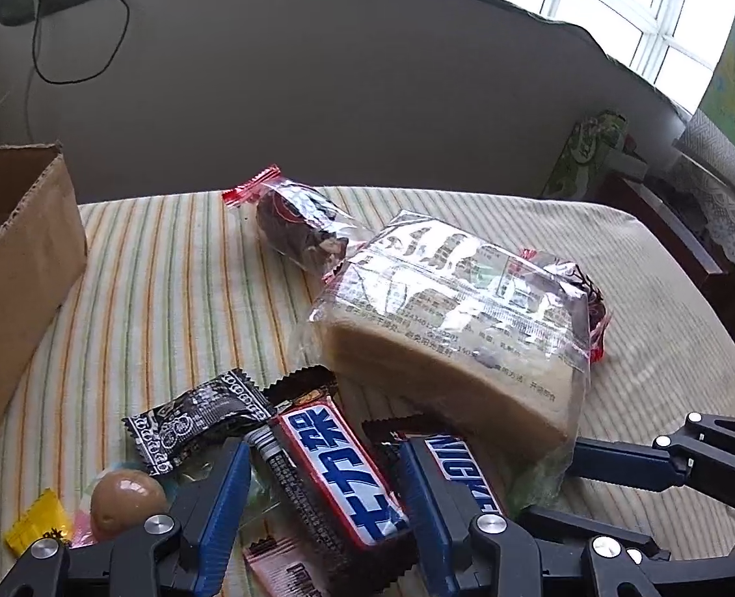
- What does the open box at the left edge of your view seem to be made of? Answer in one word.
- Cardboard
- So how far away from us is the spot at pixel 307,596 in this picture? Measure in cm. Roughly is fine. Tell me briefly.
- 10 cm from the camera.
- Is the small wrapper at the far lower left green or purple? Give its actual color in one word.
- Yellow
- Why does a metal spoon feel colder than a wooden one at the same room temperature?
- Metal conducts heat away from your hand faster than wood does.
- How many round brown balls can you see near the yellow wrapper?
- There is one round brown ball.
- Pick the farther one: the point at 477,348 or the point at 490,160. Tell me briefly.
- Probably the point at 490,160.
